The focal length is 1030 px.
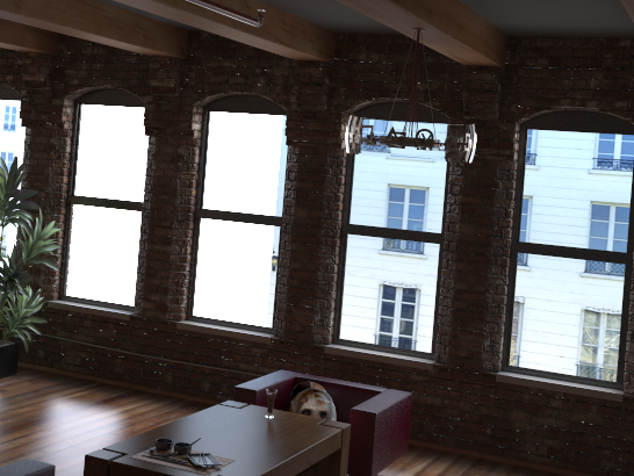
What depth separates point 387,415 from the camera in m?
7.32

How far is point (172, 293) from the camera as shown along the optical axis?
9.59 m

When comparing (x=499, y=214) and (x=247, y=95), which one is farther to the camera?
(x=247, y=95)

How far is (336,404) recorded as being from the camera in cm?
790

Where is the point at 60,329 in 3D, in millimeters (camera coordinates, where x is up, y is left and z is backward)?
(-897, 2513, -10034)

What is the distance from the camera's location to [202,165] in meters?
9.59

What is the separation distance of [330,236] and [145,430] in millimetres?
2264

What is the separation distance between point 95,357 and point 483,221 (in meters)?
3.96

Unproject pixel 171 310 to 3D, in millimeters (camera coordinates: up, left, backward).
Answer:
(-676, 1361, -9600)

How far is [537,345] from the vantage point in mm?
8530

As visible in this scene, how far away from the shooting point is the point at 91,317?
990 cm

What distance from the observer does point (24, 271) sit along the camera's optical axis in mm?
10184

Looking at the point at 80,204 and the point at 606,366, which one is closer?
the point at 606,366

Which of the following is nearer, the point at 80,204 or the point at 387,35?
the point at 387,35

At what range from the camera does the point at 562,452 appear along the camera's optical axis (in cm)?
832

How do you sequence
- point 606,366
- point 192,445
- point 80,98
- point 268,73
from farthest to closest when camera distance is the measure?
point 80,98, point 268,73, point 606,366, point 192,445

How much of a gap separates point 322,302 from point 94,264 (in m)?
2.48

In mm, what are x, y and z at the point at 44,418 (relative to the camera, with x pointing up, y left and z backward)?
(-1467, 2214, -8354)

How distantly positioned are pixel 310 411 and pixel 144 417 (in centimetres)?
205

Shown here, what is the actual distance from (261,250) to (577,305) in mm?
2772

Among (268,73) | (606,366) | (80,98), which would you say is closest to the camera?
(606,366)

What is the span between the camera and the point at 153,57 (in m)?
9.32

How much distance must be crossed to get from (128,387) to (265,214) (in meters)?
2.11
